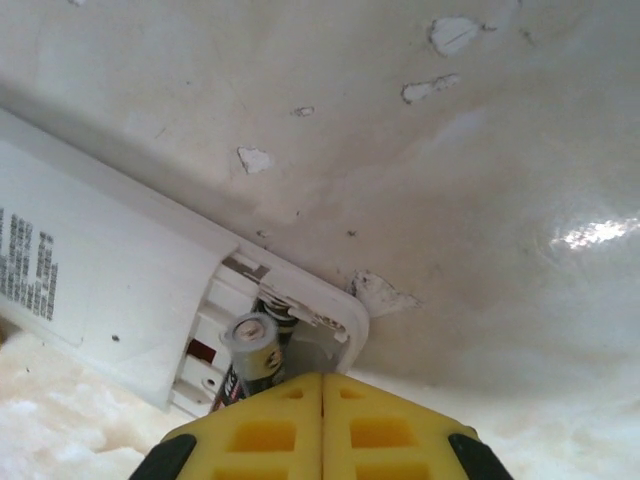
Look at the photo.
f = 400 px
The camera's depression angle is 66 degrees.
